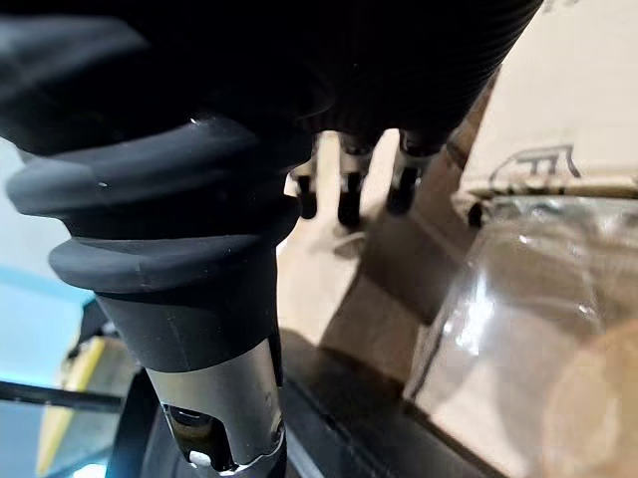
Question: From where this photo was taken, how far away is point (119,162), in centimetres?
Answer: 4.4 cm

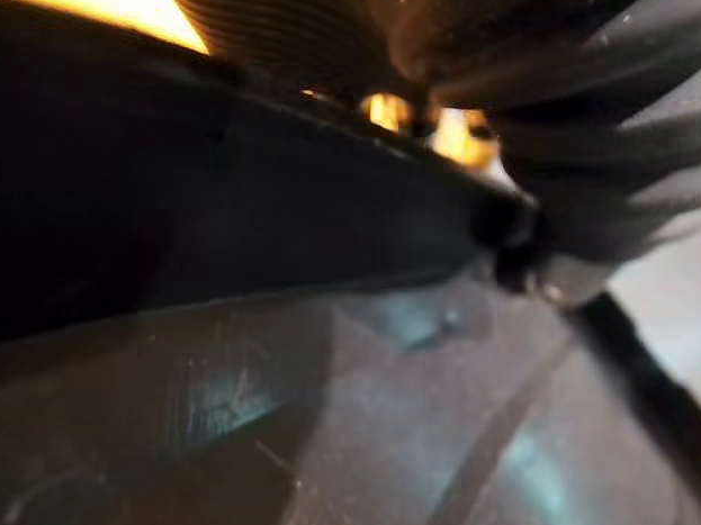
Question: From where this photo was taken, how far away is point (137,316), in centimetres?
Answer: 5.2 cm

